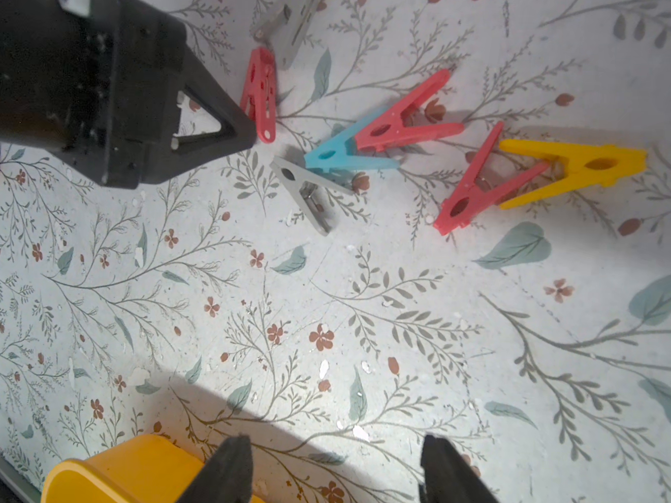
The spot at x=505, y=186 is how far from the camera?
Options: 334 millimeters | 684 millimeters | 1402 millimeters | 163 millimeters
163 millimeters
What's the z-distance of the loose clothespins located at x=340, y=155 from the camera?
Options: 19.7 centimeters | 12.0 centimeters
19.7 centimeters
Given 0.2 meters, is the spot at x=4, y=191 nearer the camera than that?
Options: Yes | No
No
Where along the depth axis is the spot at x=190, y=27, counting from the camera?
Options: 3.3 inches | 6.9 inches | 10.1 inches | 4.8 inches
10.1 inches
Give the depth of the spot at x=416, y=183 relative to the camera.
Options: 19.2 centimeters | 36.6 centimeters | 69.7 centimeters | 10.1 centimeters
19.2 centimeters
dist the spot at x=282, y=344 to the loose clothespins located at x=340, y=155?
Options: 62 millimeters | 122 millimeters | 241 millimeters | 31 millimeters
122 millimeters
